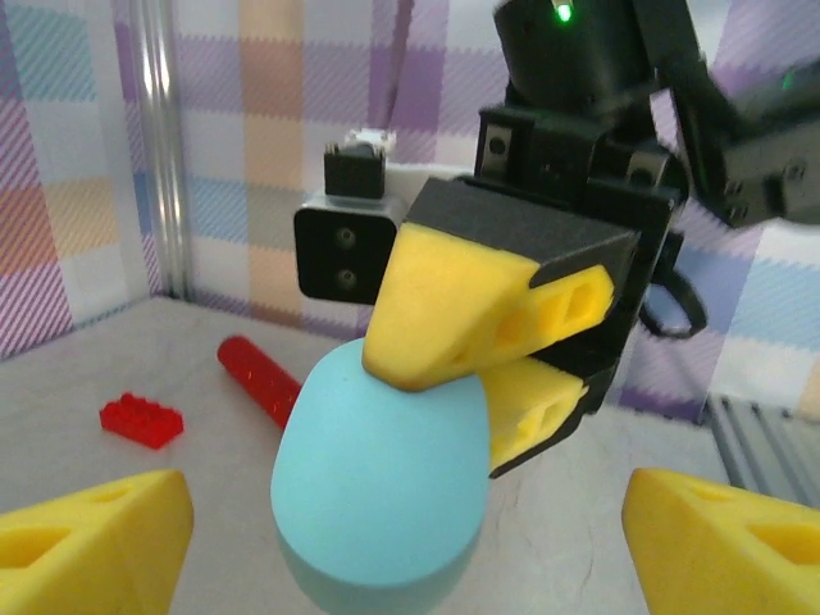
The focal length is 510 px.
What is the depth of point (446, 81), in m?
0.56
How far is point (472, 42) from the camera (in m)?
0.54
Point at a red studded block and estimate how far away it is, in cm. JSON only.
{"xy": [144, 422], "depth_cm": 42.2}
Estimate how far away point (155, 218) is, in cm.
71.5
